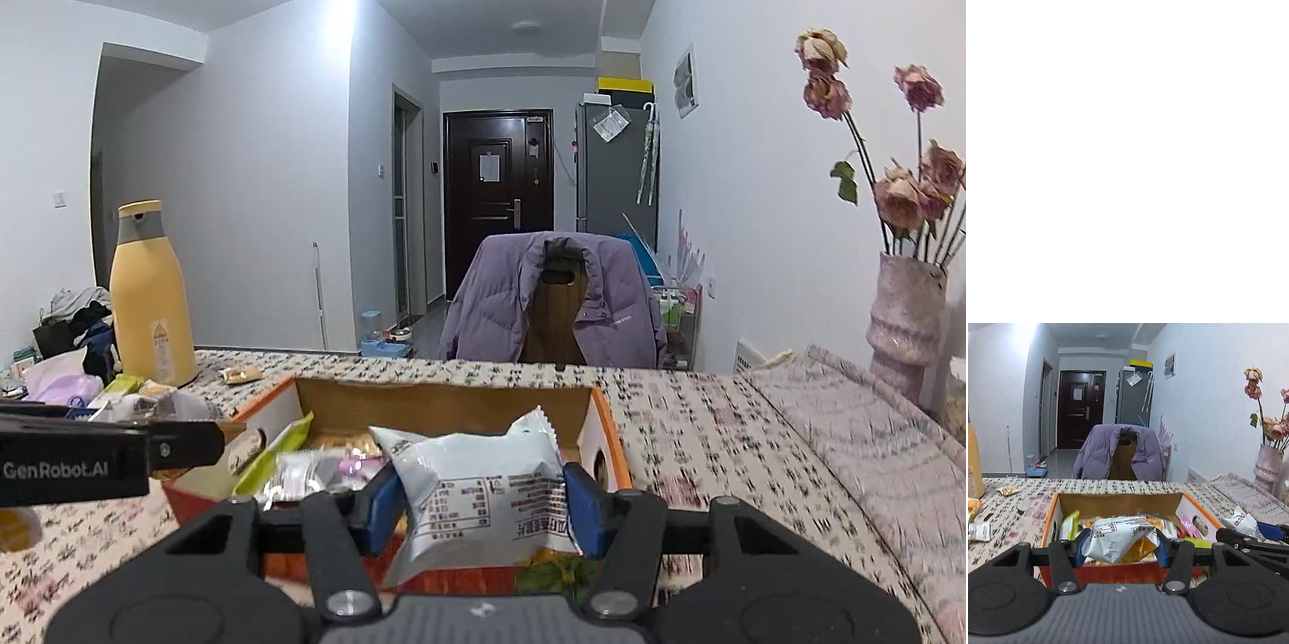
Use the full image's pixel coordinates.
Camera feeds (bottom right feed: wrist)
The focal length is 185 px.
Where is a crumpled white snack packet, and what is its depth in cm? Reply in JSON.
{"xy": [1121, 541], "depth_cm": 12.7}
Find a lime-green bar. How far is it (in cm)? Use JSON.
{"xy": [1069, 527], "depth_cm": 33.5}
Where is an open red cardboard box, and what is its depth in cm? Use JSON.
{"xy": [1118, 572], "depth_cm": 23.8}
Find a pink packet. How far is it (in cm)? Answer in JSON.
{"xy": [1185, 523], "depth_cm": 36.0}
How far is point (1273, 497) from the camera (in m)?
0.572
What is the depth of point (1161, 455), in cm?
128.2
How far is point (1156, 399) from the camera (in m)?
2.567
